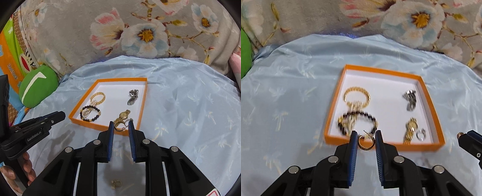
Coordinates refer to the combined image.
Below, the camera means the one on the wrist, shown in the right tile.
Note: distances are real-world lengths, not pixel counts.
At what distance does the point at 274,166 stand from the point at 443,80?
0.47m

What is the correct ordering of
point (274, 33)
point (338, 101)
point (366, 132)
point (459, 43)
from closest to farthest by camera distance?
point (366, 132), point (338, 101), point (274, 33), point (459, 43)

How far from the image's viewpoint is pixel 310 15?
0.33 meters

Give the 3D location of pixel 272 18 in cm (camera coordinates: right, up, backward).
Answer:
(-29.9, 26.7, -30.5)

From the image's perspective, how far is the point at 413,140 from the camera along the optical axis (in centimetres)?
22.6

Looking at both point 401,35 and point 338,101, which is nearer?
point 338,101

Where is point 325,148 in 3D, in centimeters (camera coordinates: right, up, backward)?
(-6.0, -8.2, -19.9)

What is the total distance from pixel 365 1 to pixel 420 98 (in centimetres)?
31.3

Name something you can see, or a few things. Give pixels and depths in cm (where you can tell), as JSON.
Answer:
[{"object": "gold chain bracelet", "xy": [356, 96]}, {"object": "gold hoop earring", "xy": [366, 144]}, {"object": "silver watch", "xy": [410, 99], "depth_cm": 29.3}, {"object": "orange tray", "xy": [430, 147], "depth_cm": 19.4}, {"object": "gold watch", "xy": [410, 128], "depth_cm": 23.8}, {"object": "black bead bracelet", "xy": [357, 120]}]

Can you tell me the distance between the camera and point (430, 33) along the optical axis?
38.7cm

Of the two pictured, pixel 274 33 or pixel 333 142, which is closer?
pixel 333 142

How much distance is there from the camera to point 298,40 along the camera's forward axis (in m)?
0.36

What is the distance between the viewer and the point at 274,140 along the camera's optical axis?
0.19m

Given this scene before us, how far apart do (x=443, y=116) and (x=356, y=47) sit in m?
0.29

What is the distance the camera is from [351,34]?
40.1cm

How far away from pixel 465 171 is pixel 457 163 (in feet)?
0.10

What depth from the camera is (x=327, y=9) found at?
324mm

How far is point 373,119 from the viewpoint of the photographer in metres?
0.24
